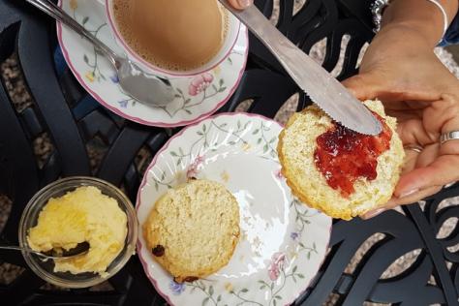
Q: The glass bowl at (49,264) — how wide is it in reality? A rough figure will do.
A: 8 centimetres
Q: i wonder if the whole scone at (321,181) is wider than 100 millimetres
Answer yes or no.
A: No
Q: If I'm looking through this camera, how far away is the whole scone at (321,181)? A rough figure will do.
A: 48 centimetres
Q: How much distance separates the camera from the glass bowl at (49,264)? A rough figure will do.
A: 51 centimetres
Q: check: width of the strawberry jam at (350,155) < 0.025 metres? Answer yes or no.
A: No
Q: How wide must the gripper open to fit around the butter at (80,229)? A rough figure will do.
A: 6 centimetres
